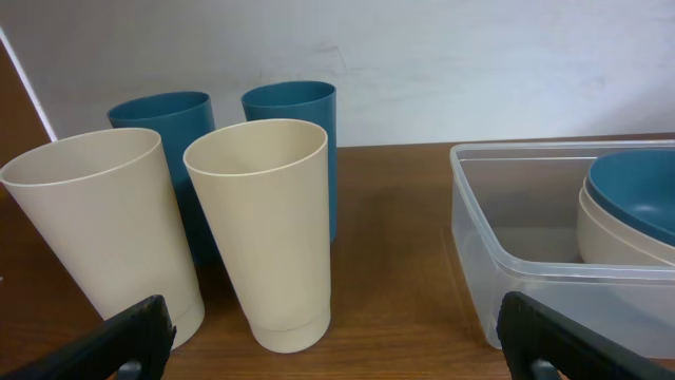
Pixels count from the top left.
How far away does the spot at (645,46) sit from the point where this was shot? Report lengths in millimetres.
537 millimeters.
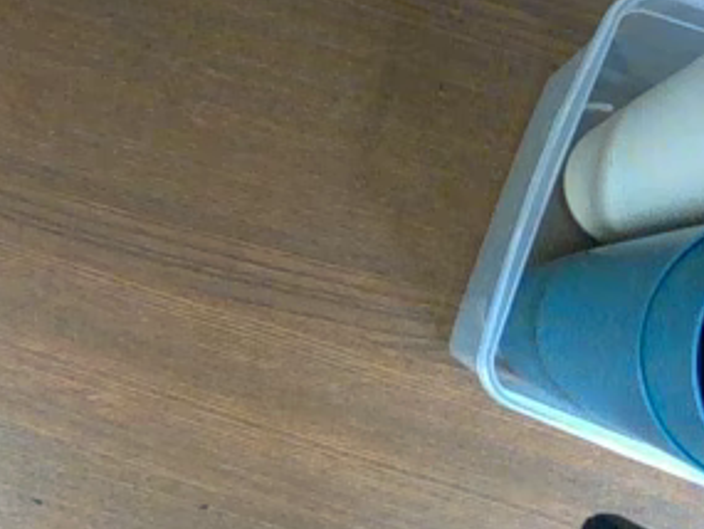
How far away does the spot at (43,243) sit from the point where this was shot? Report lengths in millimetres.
418 millimeters.
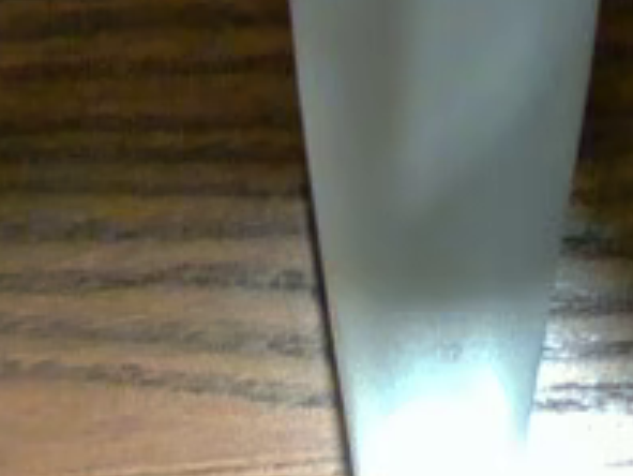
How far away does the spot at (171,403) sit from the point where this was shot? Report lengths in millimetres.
96 millimeters.
